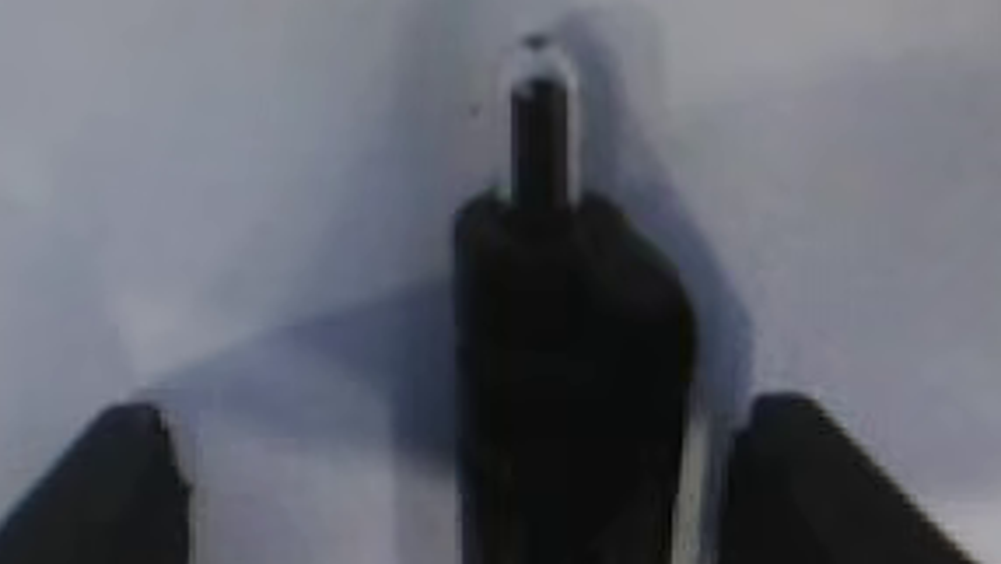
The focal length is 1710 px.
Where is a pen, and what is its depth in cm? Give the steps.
Pixel: (575, 324)
Edge pixels: (464, 521), (674, 515)
Size in the image = √((674 − 464)² + (521 − 515)²) = 210 px
True size ≈ 1.4 cm
Distance = focal length × true size ÷ size in the image = 1710 × 1.4 ÷ 210 = 11.4 cm
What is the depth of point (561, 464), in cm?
11.2
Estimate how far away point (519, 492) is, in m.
0.113
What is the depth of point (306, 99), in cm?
11.3
